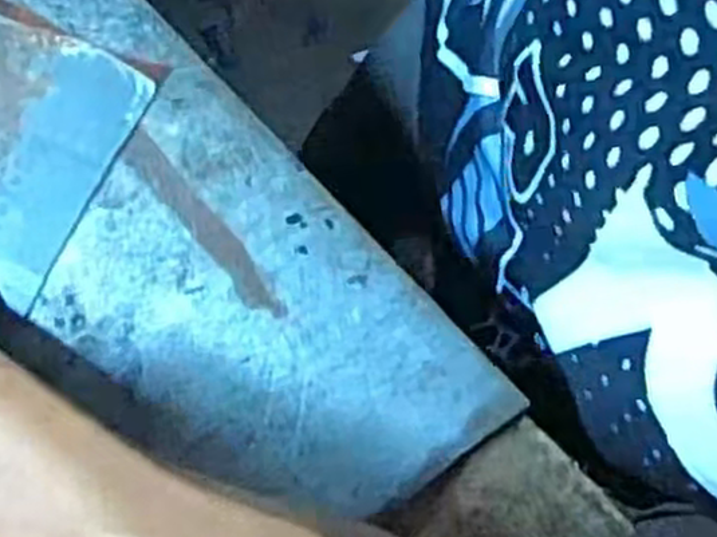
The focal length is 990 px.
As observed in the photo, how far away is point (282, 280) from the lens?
46.1 cm

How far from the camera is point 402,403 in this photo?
1.475 feet

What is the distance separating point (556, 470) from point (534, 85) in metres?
0.175

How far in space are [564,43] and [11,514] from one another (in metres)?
0.245

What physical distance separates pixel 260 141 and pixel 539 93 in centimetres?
14.9

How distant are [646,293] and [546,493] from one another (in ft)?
0.473

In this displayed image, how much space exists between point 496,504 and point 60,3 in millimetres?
317

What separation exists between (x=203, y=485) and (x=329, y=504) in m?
0.180

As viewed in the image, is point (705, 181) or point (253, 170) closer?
point (705, 181)

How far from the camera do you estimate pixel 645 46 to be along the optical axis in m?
0.318

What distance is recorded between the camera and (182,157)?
46.9 centimetres

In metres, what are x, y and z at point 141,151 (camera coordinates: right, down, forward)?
(-0.105, -0.056, 0.468)

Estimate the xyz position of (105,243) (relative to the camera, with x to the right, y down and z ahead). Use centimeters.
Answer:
(-11.9, -1.2, 46.0)

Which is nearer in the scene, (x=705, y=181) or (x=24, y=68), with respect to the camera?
(x=705, y=181)

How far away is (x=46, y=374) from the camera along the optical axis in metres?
0.443

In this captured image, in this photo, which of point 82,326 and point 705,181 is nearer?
point 705,181

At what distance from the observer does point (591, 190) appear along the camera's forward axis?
32.7cm

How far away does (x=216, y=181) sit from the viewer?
0.467m

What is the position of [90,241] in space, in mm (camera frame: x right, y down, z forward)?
(-126, -13, 459)

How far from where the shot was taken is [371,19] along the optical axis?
4.918 feet

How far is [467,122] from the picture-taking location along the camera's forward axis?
20.40 inches
